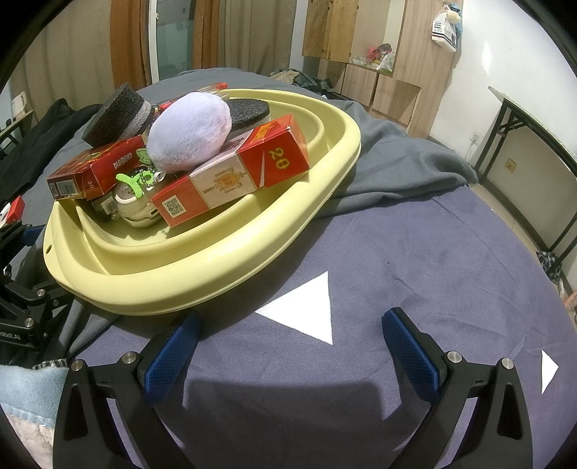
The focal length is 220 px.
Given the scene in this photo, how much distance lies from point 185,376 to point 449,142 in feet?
7.08

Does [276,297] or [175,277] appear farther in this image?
[276,297]

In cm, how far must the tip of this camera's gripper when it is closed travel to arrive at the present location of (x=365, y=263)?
5.6

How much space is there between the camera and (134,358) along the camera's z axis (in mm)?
62

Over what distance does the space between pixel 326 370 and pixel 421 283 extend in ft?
0.29

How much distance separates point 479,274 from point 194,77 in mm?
733

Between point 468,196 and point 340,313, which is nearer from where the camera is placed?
point 340,313

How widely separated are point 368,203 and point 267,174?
100 mm

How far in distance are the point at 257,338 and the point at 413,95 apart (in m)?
1.77

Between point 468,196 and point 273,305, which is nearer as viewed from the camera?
point 273,305

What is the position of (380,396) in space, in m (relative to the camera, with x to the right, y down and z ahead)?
(0.047, 0.081, 0.091)

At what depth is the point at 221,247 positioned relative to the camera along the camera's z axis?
9.0 cm

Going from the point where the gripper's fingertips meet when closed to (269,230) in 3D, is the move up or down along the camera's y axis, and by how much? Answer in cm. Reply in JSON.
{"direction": "up", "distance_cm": 4.3}

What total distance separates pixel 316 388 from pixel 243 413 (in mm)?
39

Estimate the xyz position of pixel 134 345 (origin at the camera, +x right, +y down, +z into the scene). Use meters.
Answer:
(-0.090, 0.058, 0.095)

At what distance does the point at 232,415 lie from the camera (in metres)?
0.08

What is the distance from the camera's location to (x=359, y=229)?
0.533 feet

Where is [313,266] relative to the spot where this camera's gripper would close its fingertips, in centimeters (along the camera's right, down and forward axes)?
(1.3, -2.2, 1.2)

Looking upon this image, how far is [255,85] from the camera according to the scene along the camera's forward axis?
384mm

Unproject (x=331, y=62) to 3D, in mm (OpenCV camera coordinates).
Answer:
(374, -1662, 1516)

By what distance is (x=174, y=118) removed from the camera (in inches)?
3.74

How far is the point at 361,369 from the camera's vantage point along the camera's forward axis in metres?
0.10

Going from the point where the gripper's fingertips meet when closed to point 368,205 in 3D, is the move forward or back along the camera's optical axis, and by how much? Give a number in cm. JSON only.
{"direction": "forward", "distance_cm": 4.7}

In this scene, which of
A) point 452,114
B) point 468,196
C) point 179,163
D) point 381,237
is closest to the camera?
point 179,163

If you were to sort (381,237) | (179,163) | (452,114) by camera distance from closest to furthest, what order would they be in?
1. (179,163)
2. (381,237)
3. (452,114)

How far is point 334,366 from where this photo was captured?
4.02 inches

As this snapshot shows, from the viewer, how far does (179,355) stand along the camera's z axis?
8.2cm
